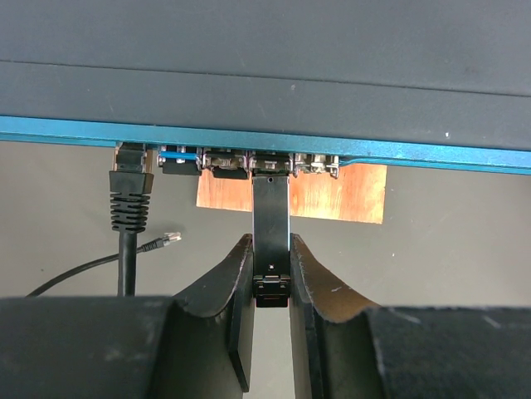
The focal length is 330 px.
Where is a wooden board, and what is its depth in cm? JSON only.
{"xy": [353, 199], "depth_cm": 38.8}
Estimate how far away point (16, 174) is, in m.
0.38
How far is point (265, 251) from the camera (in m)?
0.12
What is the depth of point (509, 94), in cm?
9.4
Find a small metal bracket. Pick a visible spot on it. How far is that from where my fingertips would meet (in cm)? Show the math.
Where the fingertips would meet: pixel (271, 241), depth ≈ 14.9 cm
Small metal bracket: pixel (271, 278), depth ≈ 12.1 cm
Forward = object depth - fingertip depth = 12.1 - 14.9 = -2.8 cm
Right of the fingertips ≈ 0.0 cm
Down from the fingertips ≈ 1.0 cm
Total distance = √(forward² + right² + down²) = √((-2.8)² + 0.0² + 1.0²) = 3.0 cm
